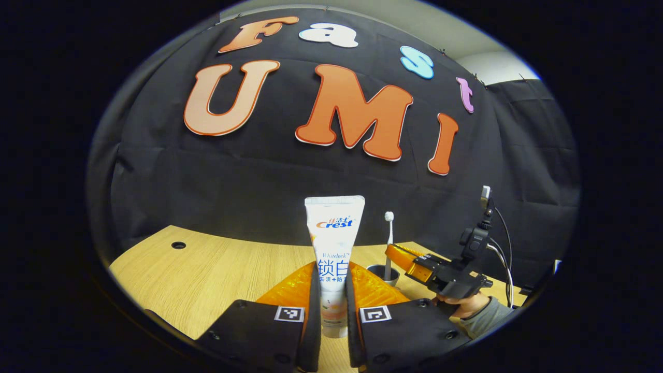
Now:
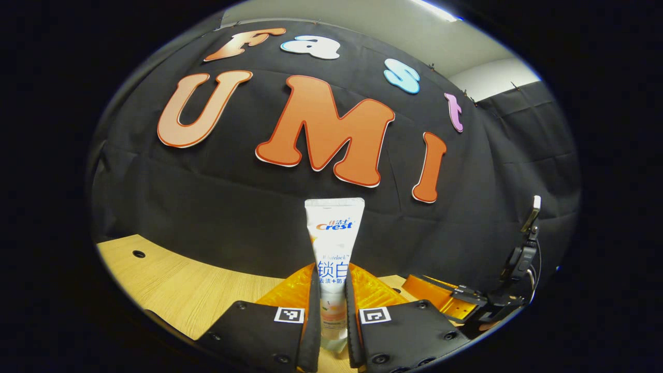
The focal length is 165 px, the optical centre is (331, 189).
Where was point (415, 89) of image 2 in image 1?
[430, 74]
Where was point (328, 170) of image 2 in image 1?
[358, 147]
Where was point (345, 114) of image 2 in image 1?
[370, 99]
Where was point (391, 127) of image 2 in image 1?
[410, 109]
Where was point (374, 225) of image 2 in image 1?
[396, 193]
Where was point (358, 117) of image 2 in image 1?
[382, 102]
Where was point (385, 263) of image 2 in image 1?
[403, 229]
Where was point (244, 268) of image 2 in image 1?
[286, 237]
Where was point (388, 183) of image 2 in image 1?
[407, 157]
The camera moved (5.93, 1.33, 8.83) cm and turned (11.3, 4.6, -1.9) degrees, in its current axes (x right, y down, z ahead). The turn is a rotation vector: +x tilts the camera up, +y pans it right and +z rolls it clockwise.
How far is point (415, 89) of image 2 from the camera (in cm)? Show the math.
Match in image 1: (430, 74)
Lens distortion: too large to triangulate
Depth ≈ 54.5 cm
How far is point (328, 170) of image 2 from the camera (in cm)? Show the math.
Match in image 1: (358, 147)
Lens distortion: too large to triangulate
Depth ≈ 46.2 cm
